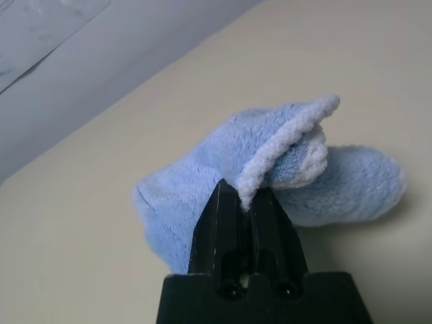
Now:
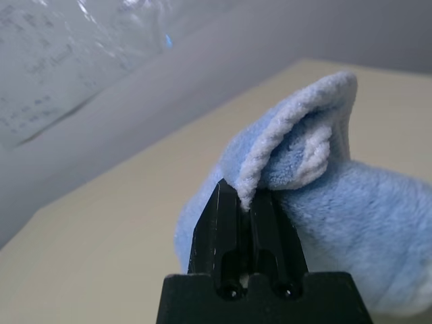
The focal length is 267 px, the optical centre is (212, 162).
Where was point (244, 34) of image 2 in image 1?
out of view
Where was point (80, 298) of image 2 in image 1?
[44, 250]
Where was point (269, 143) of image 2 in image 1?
moved
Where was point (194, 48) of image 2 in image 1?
out of view
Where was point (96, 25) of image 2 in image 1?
out of view
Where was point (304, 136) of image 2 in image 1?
moved
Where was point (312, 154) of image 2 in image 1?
moved
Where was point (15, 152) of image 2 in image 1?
out of view
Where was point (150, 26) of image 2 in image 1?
out of view
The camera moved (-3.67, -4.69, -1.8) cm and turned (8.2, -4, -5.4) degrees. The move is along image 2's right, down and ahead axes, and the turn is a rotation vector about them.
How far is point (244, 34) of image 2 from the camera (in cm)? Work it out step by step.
In image 1: out of view, so can't triangulate
Estimated depth ≈ 99.0 cm
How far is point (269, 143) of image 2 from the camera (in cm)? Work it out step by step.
In image 1: it moved, so can't triangulate
Estimated depth ≈ 10.1 cm
